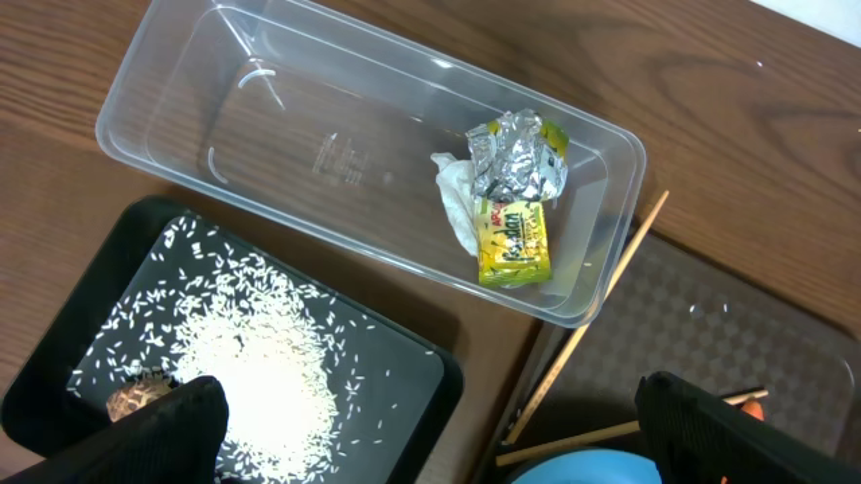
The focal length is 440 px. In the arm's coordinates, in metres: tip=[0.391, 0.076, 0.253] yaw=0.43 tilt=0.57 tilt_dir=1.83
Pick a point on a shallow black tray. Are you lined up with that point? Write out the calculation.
Shallow black tray: pixel (49, 418)
Going straight down, the gripper lands at: (396, 320)
Error right in the image ≈ -0.249 m
Error up in the image ≈ -0.073 m
Image right, in the arm's axes = (cos(yaw), sin(yaw)) = (cos(0.43), sin(0.43)) = (0.909, 0.417)
Image up, in the arm's axes = (-sin(yaw), cos(yaw)) = (-0.417, 0.909)
Move = error right × image right + error up × image up = -0.249 × (0.909, 0.417) + (-0.073) × (-0.417, 0.909) = (-0.196, -0.170) m
Goal = tip + move = (0.391, 0.076) + (-0.196, -0.170) = (0.195, -0.094) m
Length of the move = √((-0.196)² + (-0.170)²) = 0.259 m
Lined up (within 0.02 m)? 0.259 ≥ 0.02, so no
